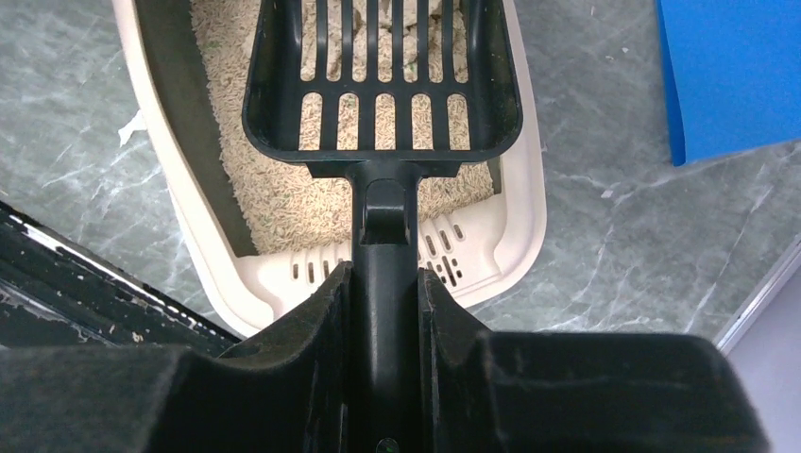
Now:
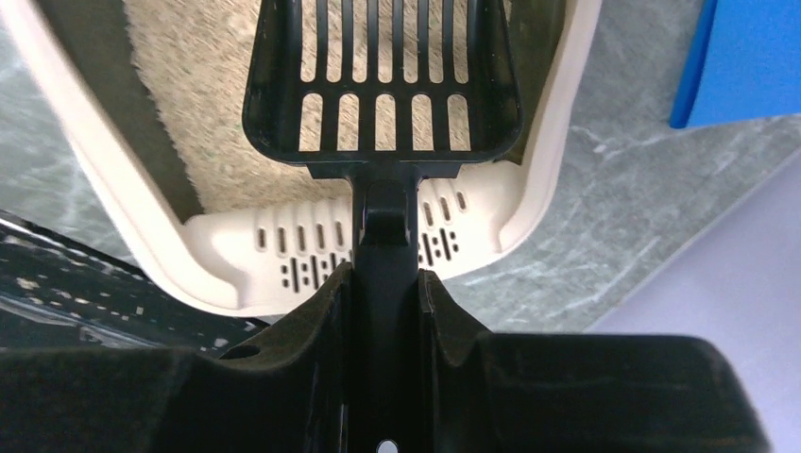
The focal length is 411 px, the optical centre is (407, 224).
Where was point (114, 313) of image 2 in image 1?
hidden
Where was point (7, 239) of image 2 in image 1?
[131, 299]
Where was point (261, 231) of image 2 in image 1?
[295, 266]
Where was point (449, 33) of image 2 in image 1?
moved
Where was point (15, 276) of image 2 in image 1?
[130, 331]
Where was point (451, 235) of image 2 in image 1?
[453, 262]
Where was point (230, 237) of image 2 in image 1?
[271, 270]
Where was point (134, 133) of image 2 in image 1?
[211, 194]
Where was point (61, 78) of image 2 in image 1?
[168, 145]
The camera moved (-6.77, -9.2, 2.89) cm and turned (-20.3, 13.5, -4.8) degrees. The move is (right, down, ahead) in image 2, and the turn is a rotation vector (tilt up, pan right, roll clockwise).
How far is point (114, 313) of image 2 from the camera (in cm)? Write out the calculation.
Same point in image 1: hidden, so can't triangulate
Depth ≈ 33.4 cm
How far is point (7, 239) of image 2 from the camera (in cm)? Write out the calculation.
Same point in image 1: (131, 299)
Lens distortion: small
Corrected for the turn = (131, 299) rotated by (20.3, -13.5, 4.8) degrees = (-44, 118)
Parallax in y = 118 - 239 = -121 px
Pixels from centre = 118 - 224 = -106 px
Depth = (focal length × move down - pixels from centre × move ahead) / parallax = (411 × (-9.2) - (-106) × 2.89) / (-121) = (-3781.2 - (-306.34)) / (-121) = -3474.86 / (-121) = 28.7 cm
